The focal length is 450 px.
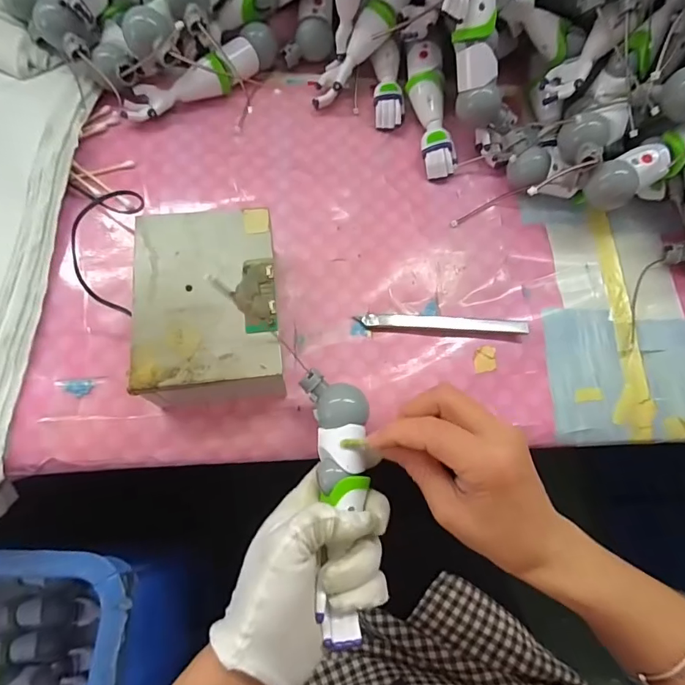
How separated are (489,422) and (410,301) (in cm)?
13.3

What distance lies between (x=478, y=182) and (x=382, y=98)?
0.378 ft

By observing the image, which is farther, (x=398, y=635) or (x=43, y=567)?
(x=398, y=635)

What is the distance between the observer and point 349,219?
38.2 centimetres

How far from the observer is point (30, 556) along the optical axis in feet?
1.09

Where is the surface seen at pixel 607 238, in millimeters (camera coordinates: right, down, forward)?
(229, -90, 387)

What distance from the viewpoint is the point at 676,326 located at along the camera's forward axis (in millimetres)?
370

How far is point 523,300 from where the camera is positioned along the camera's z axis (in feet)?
1.20

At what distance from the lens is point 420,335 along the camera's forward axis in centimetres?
34.7

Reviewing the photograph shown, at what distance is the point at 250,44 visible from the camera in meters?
0.40

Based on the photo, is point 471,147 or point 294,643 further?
point 471,147

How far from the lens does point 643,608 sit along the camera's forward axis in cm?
25.8

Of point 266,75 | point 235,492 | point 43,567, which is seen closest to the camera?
point 43,567

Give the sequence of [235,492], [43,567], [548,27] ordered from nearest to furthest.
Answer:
[43,567] → [548,27] → [235,492]

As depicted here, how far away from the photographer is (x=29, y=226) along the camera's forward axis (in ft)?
1.14

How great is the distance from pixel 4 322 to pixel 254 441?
7.96 inches

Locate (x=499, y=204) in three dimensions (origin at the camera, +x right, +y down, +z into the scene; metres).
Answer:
(0.139, -0.121, 0.394)

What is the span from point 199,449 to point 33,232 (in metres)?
0.21

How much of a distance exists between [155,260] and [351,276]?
0.15 metres

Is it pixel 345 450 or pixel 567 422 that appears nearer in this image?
pixel 345 450

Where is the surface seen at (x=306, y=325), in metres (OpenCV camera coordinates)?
(-0.028, -0.014, 0.350)

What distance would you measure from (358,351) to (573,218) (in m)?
0.23

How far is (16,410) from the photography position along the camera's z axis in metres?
0.31
